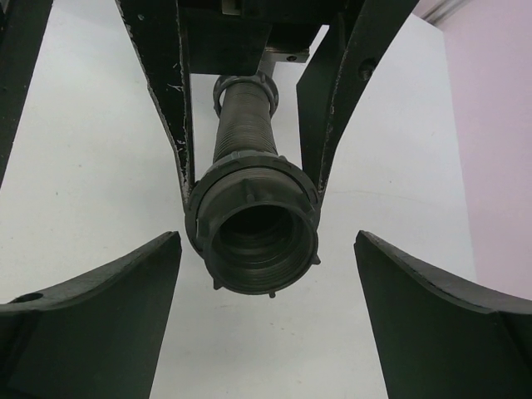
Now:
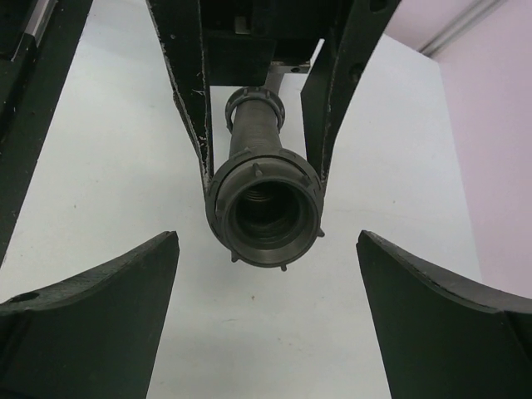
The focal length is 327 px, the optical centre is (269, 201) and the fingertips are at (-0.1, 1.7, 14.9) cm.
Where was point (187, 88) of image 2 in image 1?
[161, 83]
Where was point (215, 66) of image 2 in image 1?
[197, 51]
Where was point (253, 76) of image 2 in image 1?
[243, 65]
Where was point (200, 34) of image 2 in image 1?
[177, 15]
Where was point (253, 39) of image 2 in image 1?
[243, 21]
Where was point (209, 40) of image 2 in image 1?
[188, 22]
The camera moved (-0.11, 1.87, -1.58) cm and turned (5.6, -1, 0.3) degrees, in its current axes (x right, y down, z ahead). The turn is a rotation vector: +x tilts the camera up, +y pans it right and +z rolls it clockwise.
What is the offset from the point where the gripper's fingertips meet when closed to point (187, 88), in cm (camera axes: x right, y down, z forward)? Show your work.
In image 1: (161, 83)
Lens distortion: small
Corrected for the turn = (161, 83) rotated by (-5.6, 1, -0.3) degrees = (170, 119)
Disparity in y = 119 - 88 = 31 px
Pixels from centre = 119 - 201 = -82 px
Depth = (focal length × move down - pixels from centre × move ahead) / disparity = (327 × 1.87 - (-82) × (-1.58)) / 31 = (611.49 - 129.56) / 31 = 481.93 / 31 = 15.5 cm
Right of the camera = (x - centre x) × depth / focal length = (187 - 269) × 15.5 / 327 = -3.9 cm
Down from the camera = (y - centre y) × depth / focal length = (88 - 201) × 15.5 / 327 = -5.4 cm
Offset = (right, down, depth) - fingertips = (-3.9, -5.4, 15.5) - (-0.1, 1.7, 14.9) = (-3.8, -7.1, 0.6) cm
Would the fingertips close on that exact spot? no
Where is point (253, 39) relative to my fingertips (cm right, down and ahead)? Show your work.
In image 1: (243, 21)
Lens distortion: small
Corrected for the turn = (243, 21) rotated by (-5.6, 1, -0.3) degrees = (249, 61)
Disparity in y = 61 - 39 = 22 px
Pixels from centre = 61 - 201 = -140 px
Depth = (focal length × move down - pixels from centre × move ahead) / disparity = (327 × 1.87 - (-140) × (-1.58)) / 22 = (611.49 - 221.2) / 22 = 390.29 / 22 = 17.7 cm
Right of the camera = (x - centre x) × depth / focal length = (253 - 269) × 17.7 / 327 = -0.9 cm
Down from the camera = (y - centre y) × depth / focal length = (39 - 201) × 17.7 / 327 = -8.8 cm
Offset = (right, down, depth) - fingertips = (-0.9, -8.8, 17.7) - (-0.1, 1.7, 14.9) = (-0.8, -10.5, 2.8) cm
Would the fingertips close on that exact spot? no
